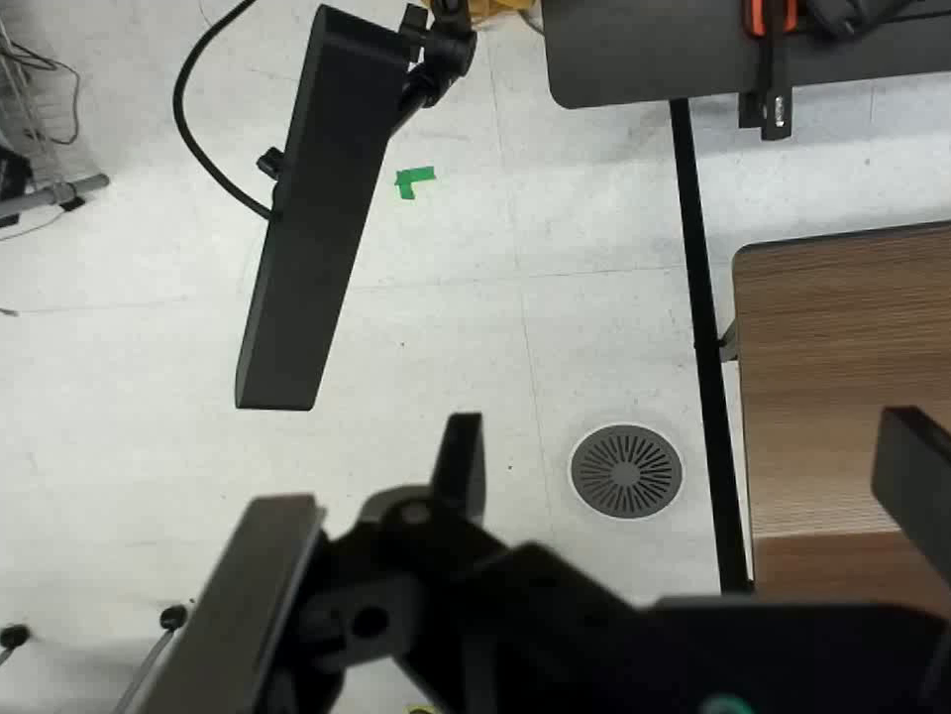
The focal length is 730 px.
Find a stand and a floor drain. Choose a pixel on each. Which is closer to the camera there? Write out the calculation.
Stand: at (322, 209), depth ≈ 28.9 cm
Floor drain: at (625, 470), depth ≈ 163.2 cm
Comparison: 28.9 < 163.2
Closer: stand
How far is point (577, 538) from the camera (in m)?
1.746
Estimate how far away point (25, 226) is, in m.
1.512
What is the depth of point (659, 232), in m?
1.387
